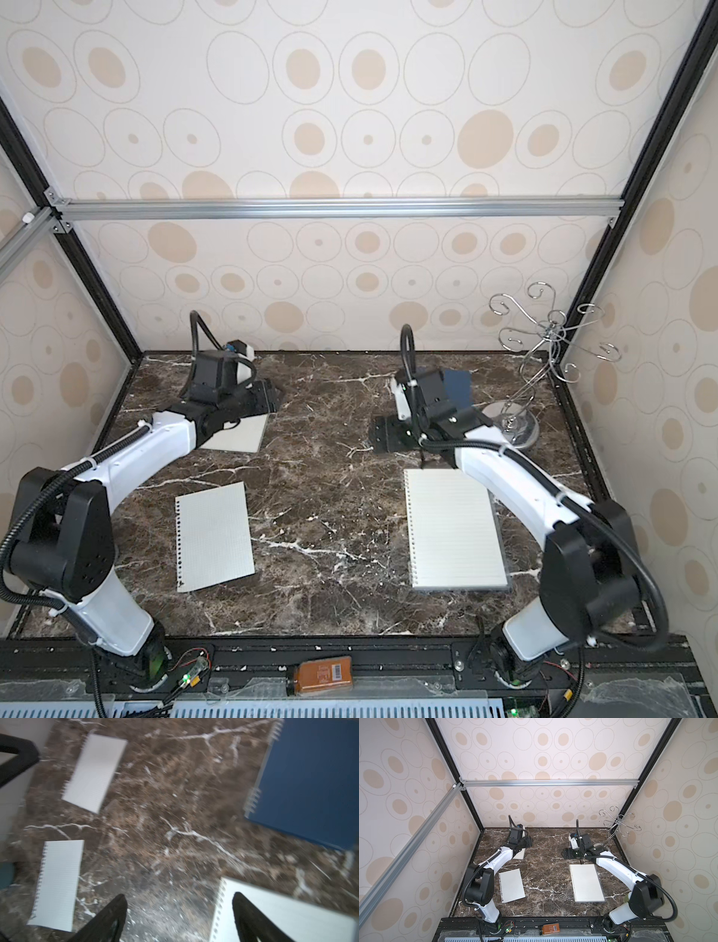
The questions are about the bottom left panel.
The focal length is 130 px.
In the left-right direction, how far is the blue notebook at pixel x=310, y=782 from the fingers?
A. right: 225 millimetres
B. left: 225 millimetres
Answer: A
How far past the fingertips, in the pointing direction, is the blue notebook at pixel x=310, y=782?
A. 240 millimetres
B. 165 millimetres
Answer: B
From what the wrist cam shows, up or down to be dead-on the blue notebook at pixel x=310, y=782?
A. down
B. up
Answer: B
